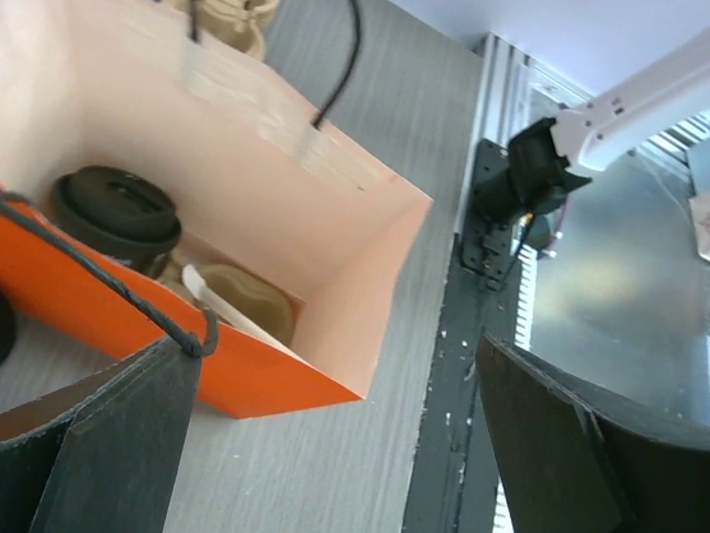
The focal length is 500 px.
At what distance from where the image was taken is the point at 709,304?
0.800m

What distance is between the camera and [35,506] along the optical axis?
6.9cm

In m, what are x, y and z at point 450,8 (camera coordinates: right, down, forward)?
(0.144, -0.390, 0.766)

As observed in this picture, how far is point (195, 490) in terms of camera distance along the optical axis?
16.10 inches

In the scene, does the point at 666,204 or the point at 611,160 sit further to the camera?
the point at 666,204

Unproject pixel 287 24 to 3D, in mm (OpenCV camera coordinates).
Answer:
(-83, -297, 621)

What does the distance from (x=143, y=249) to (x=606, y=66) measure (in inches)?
30.52

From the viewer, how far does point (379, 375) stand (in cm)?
51.5

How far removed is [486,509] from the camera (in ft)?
1.683

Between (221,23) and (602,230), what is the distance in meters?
0.588

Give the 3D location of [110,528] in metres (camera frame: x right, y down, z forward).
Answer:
(-0.046, 0.049, 0.091)

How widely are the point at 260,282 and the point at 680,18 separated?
696 mm

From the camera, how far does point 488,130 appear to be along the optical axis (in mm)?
712

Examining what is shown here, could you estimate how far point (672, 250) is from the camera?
804 millimetres

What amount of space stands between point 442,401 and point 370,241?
0.241 meters

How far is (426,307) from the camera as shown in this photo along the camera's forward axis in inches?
22.37

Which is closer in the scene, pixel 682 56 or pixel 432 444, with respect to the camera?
pixel 682 56

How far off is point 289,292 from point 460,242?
0.799 feet

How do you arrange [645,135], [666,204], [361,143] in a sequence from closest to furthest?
[645,135] < [361,143] < [666,204]

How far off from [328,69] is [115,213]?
383 millimetres

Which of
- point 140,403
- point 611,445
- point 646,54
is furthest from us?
point 646,54

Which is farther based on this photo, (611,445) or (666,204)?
(666,204)

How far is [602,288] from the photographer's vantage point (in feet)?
2.309
